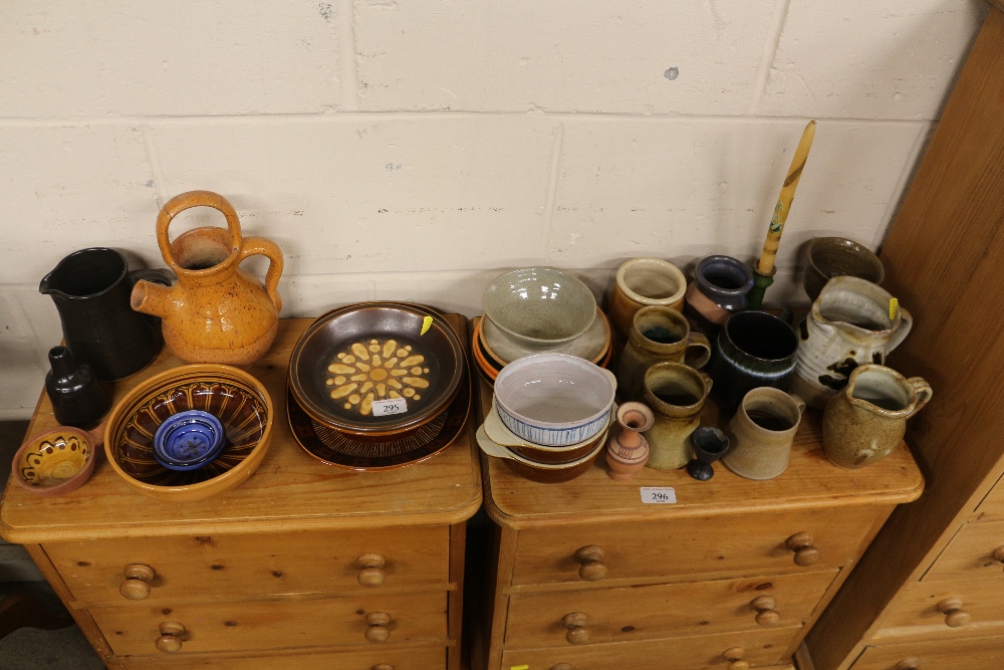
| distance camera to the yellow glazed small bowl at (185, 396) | 55.2 inches |
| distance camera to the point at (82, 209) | 55.0 inches |
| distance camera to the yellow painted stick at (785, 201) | 55.7 inches |
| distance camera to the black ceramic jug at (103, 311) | 53.8 inches |
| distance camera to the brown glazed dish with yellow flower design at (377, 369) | 57.2 inches |
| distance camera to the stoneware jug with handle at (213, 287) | 53.4 inches |
